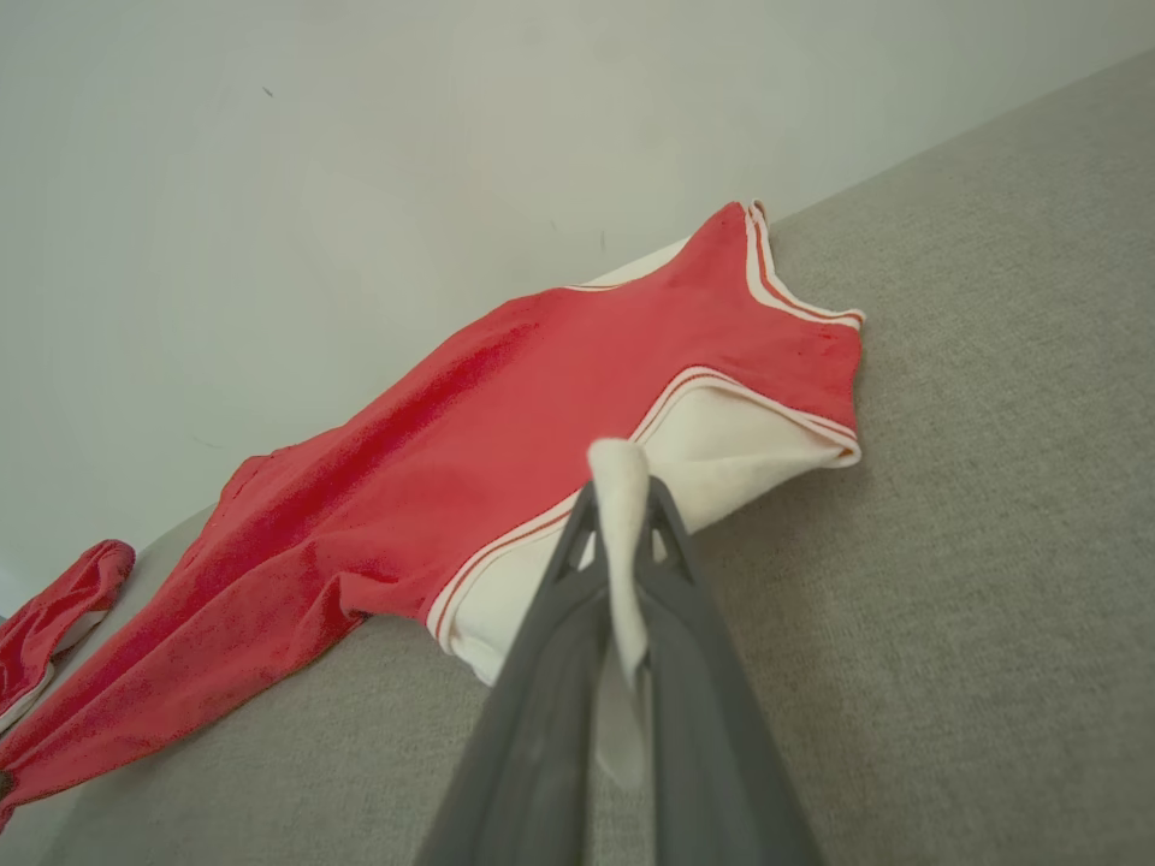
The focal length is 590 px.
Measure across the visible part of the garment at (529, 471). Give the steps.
Actual size ~ 37.6 cm
Edges: (16, 777), (809, 305)
Size in the image = sqrt((809 - 16)**2 + (777 - 305)**2) = 923 px
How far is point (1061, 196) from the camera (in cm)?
22.4
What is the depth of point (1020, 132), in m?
0.284
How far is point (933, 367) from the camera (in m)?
0.189
